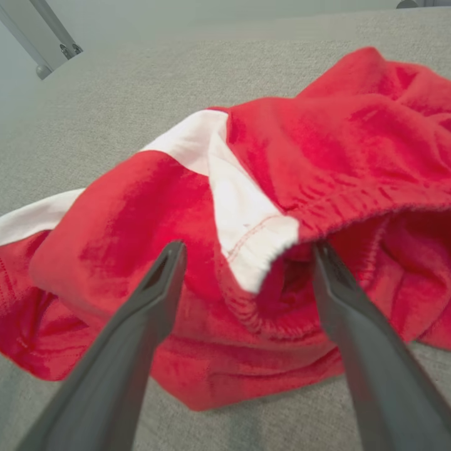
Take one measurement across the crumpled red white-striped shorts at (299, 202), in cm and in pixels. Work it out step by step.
Real span ~ 12.1 cm
Edge pixels: (289, 98), (318, 381)
Apparent span = sqrt((318 - 289)**2 + (381 - 98)**2) = 284 px
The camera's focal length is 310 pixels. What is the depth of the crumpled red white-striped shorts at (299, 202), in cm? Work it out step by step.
Depth = focal length * real span / apparent span = 310 * 12.1 / 284 = 13.2 cm
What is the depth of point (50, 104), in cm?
38.5
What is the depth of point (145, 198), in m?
0.14
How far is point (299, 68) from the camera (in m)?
0.25
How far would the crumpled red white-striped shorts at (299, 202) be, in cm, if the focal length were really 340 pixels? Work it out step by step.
Depth = focal length * real span / apparent span = 340 * 12.1 / 284 = 14.5 cm
